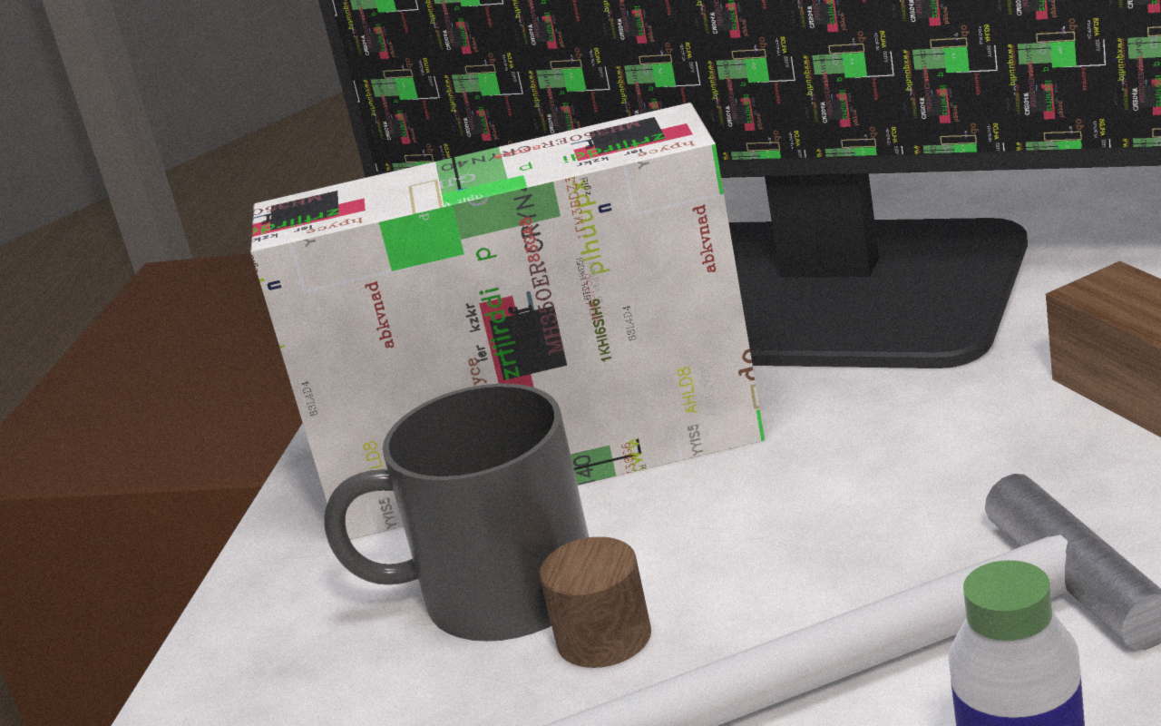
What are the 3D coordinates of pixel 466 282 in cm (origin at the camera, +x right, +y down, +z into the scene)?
(-5.6, -3.9, 89.0)

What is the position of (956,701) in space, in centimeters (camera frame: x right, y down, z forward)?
(13.7, 12.3, 66.3)

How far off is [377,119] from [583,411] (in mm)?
295

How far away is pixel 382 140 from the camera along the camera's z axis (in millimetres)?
1137

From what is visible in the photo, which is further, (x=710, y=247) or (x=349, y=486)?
(x=710, y=247)

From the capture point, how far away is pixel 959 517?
2.823 feet

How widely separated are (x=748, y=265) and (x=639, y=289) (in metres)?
0.23

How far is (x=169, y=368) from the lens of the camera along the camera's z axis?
7.058ft

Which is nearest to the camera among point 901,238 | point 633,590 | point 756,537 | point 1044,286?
point 633,590

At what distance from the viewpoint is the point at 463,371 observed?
0.91 metres

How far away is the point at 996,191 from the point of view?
45.96 inches

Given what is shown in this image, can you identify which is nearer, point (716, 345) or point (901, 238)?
point (716, 345)

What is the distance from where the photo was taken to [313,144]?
4.12 m

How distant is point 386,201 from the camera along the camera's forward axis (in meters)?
0.89

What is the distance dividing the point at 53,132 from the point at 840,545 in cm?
339.1

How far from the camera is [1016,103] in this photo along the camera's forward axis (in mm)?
977

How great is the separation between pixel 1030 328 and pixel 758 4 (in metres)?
0.23
